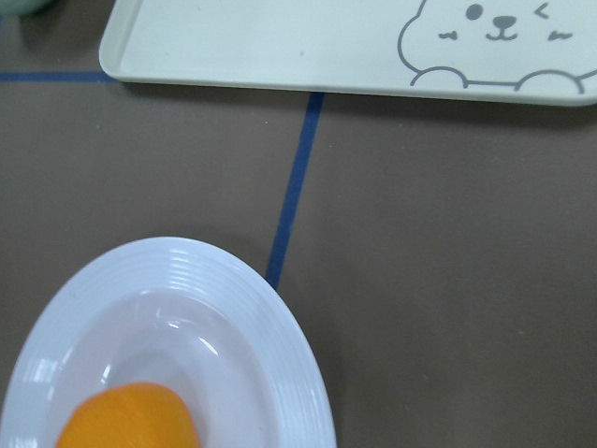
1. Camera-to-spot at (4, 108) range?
0.418 m.
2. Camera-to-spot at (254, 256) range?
0.269 m.
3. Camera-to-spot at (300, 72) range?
0.287 m.
